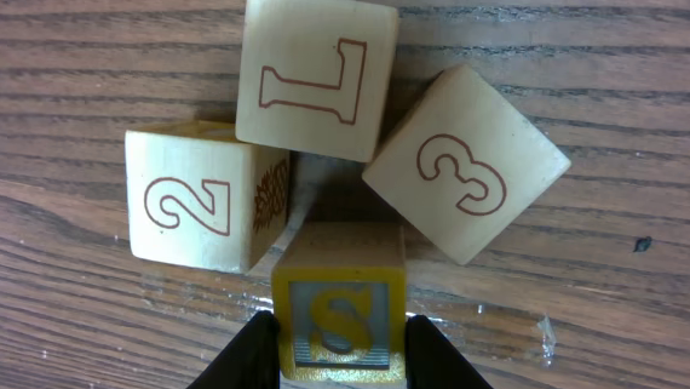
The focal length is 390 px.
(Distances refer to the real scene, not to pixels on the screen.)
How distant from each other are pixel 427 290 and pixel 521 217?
0.034 metres

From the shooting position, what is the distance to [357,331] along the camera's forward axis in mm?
87

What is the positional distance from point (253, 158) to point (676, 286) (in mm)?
119

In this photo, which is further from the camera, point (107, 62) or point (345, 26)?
point (107, 62)

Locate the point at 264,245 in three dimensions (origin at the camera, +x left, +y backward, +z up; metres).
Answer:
(0.020, -0.100, -0.013)

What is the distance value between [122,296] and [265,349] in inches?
3.15

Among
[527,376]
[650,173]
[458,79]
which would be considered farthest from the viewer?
[527,376]

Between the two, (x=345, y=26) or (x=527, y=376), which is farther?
(x=527, y=376)

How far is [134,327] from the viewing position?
0.136 m

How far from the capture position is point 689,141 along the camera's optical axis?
9.8cm

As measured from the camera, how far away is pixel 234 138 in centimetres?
8.8

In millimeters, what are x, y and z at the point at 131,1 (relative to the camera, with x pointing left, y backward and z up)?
(59, -108, 53)

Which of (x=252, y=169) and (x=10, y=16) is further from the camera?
(x=10, y=16)

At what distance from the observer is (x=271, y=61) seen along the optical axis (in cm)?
7.7

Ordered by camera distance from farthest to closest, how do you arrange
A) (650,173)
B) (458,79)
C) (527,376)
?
1. (527,376)
2. (650,173)
3. (458,79)

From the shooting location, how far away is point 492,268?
4.47 inches

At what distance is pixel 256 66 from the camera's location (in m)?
0.078

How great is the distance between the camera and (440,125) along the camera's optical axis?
76 millimetres

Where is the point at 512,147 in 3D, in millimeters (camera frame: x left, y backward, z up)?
(-32, -75, 9)

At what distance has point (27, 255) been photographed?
0.441 feet

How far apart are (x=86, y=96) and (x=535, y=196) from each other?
0.125 meters
